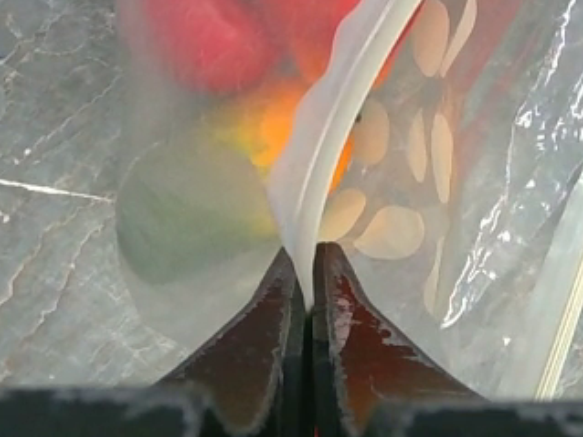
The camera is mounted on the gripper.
(1) Does the surface at (147, 191) sit beyond the 800 mm mark from the camera? Return JSON.
Solution: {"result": false}
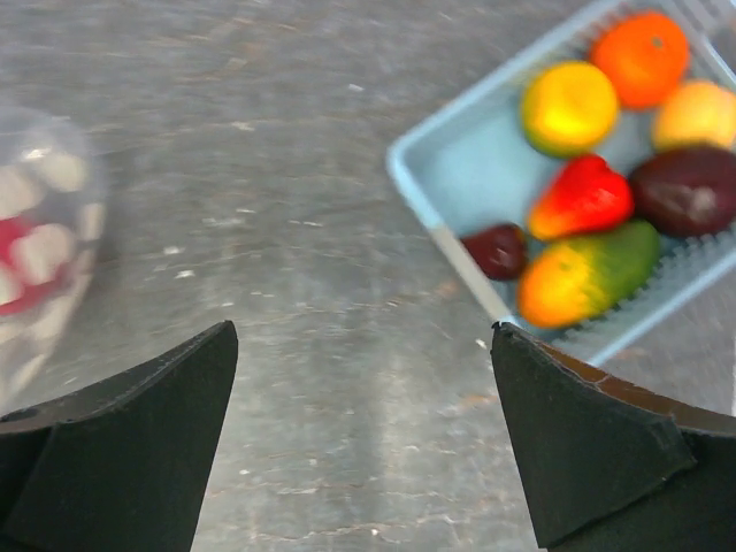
(2) Does the surface at (148, 64) sit beyond the 600 mm mark from the camera? Return JSON.
Solution: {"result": false}
